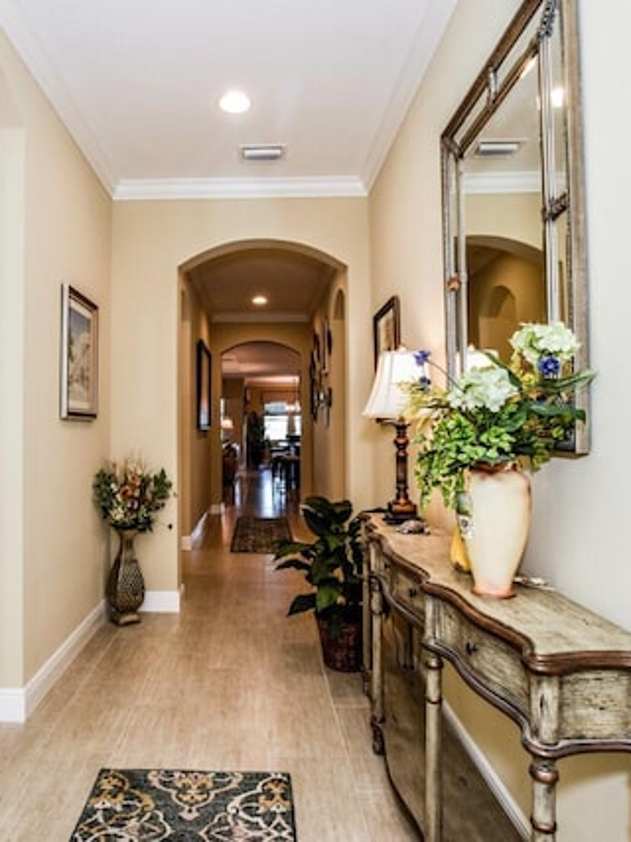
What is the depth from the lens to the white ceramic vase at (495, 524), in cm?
133.9
